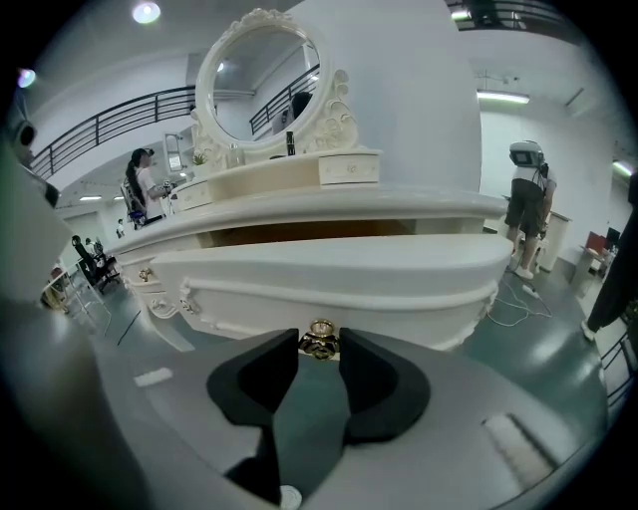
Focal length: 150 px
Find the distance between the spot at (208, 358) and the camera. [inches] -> Roughly 2.2 in.
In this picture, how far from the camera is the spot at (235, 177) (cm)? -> Roughly 42.9 cm.
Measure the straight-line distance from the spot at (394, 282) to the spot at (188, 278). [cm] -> Roughly 18.5 cm.
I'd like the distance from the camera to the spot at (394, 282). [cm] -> Roughly 9.5 cm.
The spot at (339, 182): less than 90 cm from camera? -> Yes.
